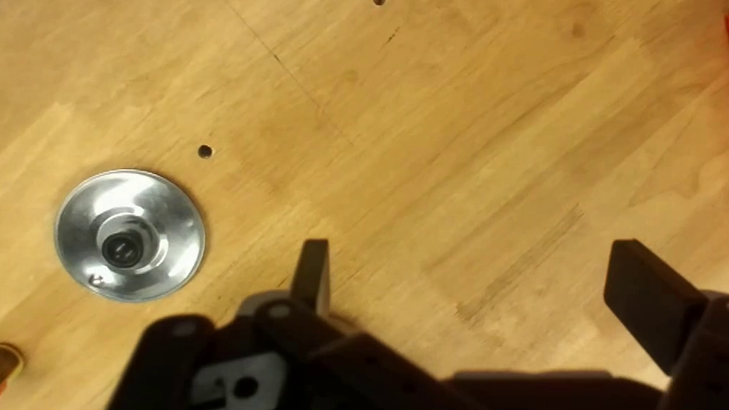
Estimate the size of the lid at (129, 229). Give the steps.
Actual span ≈ 9.4 cm
Opposite edges: (129, 170), (129, 302)
Span in pixels = 302 - 170 = 132 px
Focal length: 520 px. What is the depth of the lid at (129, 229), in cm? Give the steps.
Distance = focal length · actual span / span in pixels = 520 · 9.4 / 132 = 37.0 cm
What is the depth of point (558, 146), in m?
0.407
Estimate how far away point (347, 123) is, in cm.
37.2
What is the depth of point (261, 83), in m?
0.355
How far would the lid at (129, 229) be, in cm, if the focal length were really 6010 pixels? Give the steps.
Distance = focal length · actual span / span in pixels = 6010 · 9.4 / 132 = 428.0 cm
